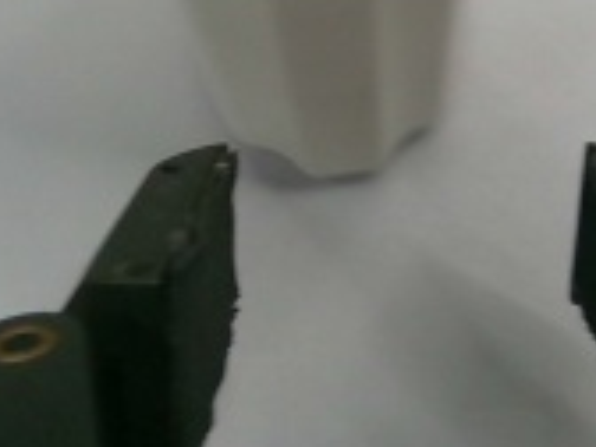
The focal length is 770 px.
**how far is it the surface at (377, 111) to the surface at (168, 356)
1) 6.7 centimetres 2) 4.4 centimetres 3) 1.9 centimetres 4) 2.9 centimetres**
1

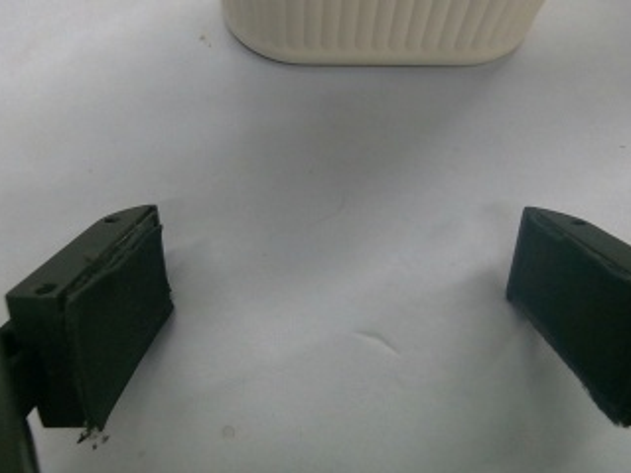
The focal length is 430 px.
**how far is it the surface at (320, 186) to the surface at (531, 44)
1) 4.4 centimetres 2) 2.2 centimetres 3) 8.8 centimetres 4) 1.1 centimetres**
3

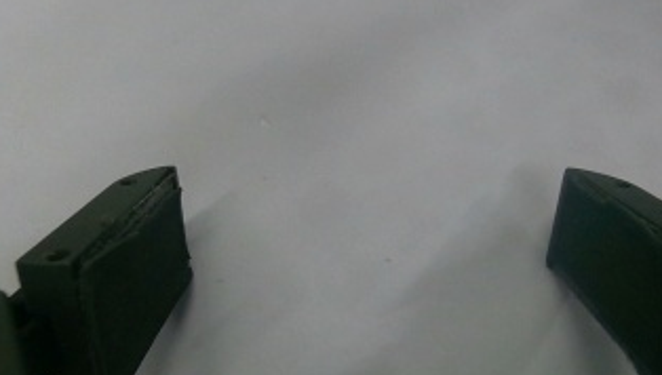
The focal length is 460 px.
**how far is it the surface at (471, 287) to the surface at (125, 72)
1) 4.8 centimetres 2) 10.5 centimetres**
2

